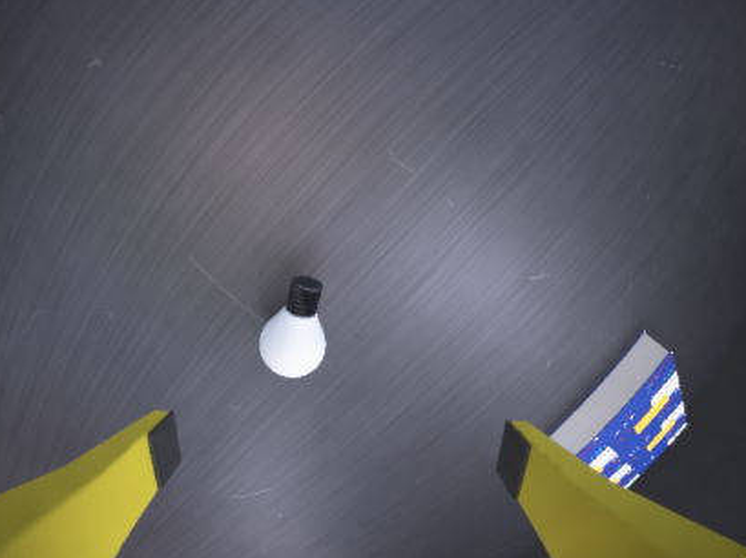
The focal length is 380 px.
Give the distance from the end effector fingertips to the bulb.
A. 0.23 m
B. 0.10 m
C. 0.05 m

C

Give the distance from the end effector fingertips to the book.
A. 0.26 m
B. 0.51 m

A

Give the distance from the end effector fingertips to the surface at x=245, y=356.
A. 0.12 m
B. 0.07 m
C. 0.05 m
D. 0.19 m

B

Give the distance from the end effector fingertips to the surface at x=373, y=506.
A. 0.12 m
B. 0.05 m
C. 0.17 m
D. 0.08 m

C

